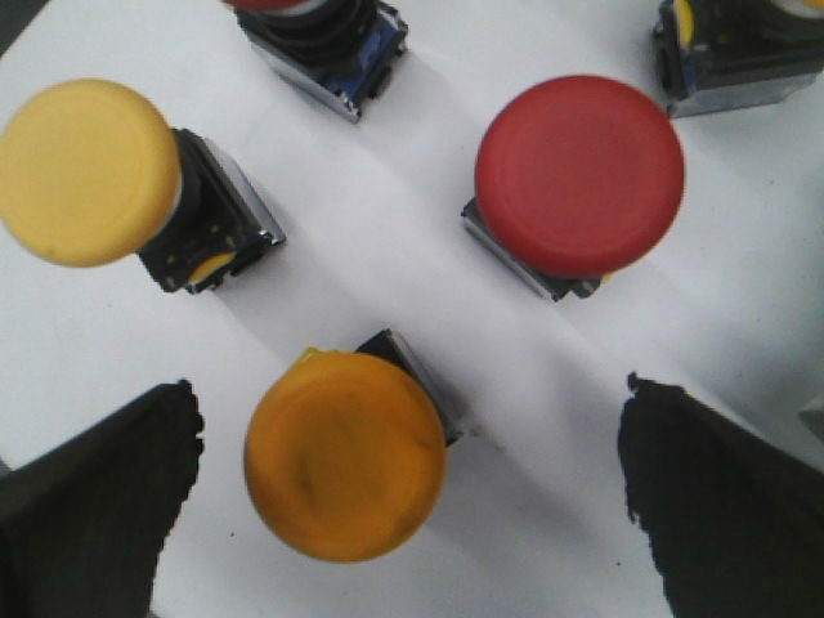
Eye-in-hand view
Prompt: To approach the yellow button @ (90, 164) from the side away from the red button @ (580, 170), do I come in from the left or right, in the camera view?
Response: Left

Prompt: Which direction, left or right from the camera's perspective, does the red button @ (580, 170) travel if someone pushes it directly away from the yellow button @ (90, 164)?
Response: Right

